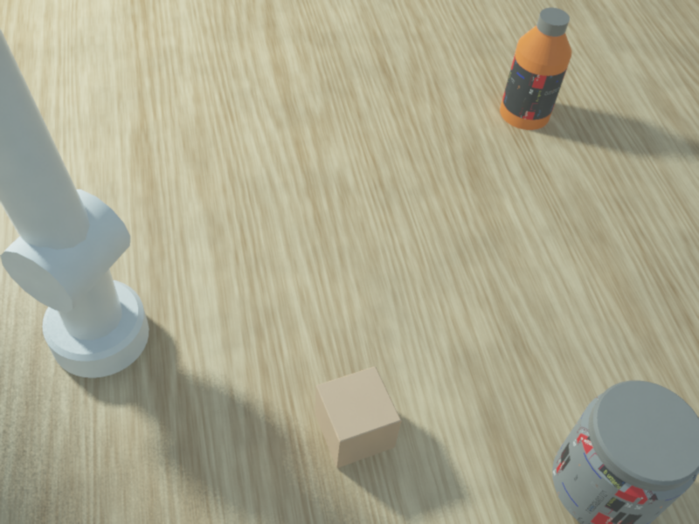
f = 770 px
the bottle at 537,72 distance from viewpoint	30.9 in
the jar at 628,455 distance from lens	20.1 in
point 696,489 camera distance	23.8 in
